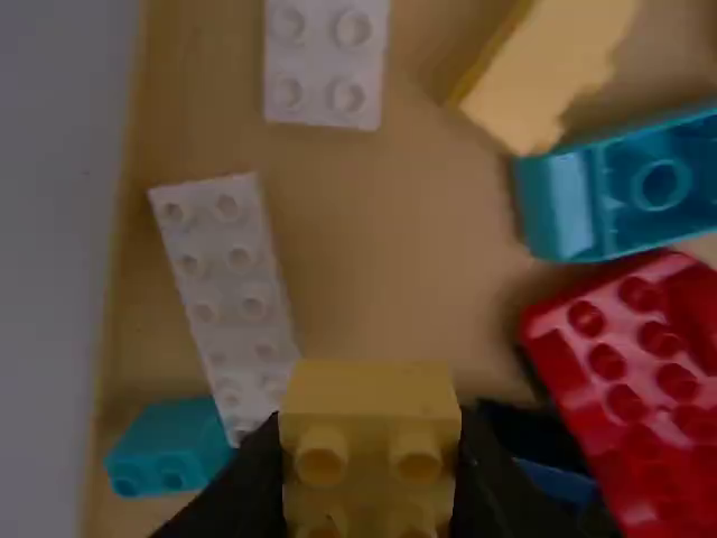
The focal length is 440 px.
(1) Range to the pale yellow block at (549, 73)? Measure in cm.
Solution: 9.5 centimeters.
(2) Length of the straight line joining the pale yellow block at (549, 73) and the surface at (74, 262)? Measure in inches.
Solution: 6.2 inches.
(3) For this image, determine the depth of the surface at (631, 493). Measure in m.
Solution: 0.137 meters.
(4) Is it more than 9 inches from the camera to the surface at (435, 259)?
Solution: No.
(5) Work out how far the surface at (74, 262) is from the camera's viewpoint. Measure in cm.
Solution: 15.1 centimeters.
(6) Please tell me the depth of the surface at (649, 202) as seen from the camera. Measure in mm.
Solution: 115 millimeters.
